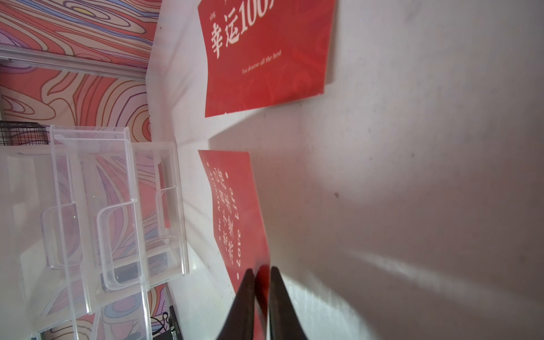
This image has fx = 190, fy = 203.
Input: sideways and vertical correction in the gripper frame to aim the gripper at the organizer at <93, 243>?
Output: 0.245 metres to the left, then 0.123 metres down.
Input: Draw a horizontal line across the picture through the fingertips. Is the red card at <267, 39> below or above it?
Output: Above.
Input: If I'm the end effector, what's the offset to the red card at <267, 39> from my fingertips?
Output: 0.002 metres to the right, then 0.102 metres up, then 0.069 metres forward.
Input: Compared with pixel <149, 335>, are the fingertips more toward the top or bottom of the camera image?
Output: Top.
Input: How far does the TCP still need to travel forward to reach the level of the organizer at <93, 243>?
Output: 0.136 metres.
